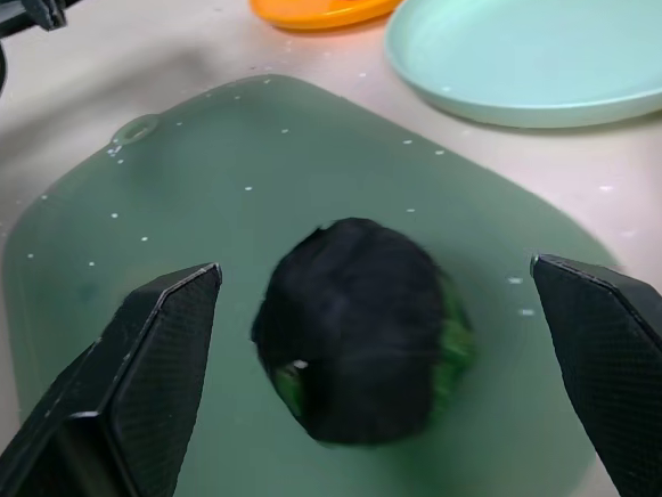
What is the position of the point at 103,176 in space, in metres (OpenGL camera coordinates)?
(-0.142, 0.045, -0.281)

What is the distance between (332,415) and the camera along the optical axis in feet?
0.340

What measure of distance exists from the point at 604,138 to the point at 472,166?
55 millimetres

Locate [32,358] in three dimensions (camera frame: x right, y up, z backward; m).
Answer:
(-0.136, -0.050, -0.205)

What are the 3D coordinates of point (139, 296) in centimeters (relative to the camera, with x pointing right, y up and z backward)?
(-3.2, -0.8, -7.5)

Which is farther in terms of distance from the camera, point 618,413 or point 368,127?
point 368,127

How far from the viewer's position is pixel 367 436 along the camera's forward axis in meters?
0.105

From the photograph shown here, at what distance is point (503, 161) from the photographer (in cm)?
19.8

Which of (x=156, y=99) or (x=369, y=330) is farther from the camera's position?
(x=156, y=99)

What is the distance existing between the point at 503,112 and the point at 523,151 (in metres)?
0.020

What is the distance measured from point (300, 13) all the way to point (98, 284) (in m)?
0.270

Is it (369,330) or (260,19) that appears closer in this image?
(369,330)

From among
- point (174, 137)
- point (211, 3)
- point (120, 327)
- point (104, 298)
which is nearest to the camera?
point (120, 327)

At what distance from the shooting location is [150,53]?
1.376 ft

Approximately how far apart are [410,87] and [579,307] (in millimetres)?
186

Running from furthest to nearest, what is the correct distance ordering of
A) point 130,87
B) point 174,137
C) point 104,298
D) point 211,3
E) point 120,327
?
point 211,3 → point 130,87 → point 174,137 → point 104,298 → point 120,327

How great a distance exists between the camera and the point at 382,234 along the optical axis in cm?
12.4

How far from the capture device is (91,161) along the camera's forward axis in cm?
29.8

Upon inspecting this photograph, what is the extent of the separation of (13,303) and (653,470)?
269 mm

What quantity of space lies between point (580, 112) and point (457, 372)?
0.135 meters

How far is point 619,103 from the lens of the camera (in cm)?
17.8

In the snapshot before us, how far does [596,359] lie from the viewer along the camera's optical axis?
7.6 cm

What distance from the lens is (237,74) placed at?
0.336 metres
